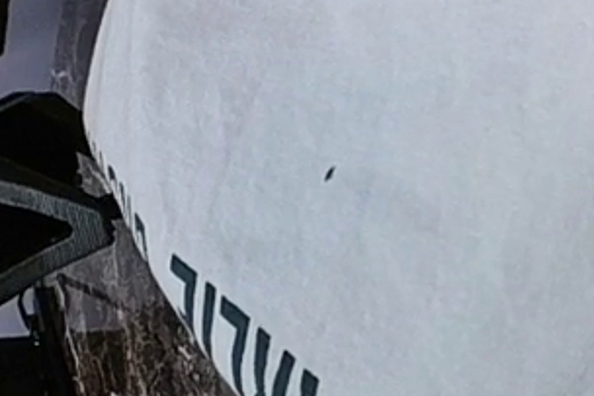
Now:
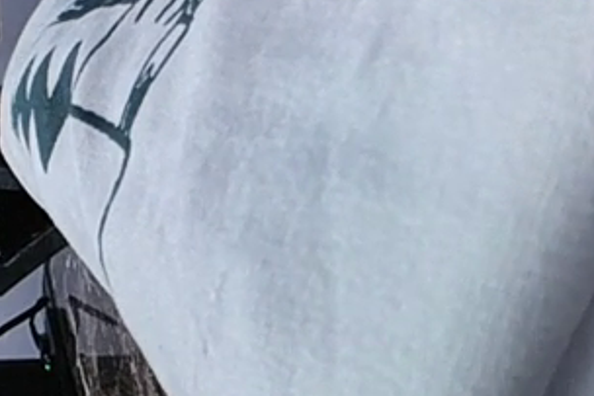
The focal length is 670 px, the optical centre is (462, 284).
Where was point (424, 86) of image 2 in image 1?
out of view
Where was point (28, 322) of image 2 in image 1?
[16, 301]
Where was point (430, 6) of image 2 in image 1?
out of view
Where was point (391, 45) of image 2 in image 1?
out of view
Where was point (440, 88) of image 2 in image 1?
out of view
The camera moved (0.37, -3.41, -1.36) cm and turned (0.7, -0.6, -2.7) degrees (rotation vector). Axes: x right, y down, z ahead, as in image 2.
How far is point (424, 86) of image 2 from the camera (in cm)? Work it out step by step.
Match in image 1: out of view, so can't triangulate
Depth by eye ≈ 6.4 cm
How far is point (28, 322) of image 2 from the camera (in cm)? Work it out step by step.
Match in image 1: (16, 301)
Lens distortion: too large to triangulate
Depth by eye ≈ 57.9 cm
